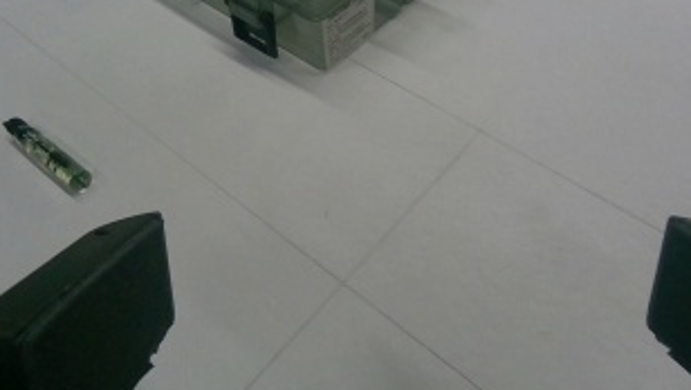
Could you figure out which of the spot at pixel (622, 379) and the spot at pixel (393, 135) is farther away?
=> The spot at pixel (393, 135)
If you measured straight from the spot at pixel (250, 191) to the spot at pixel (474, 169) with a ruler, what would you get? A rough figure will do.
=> 9 cm
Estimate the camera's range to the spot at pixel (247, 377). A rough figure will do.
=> 16 cm
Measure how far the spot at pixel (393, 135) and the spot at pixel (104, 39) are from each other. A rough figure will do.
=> 17 cm
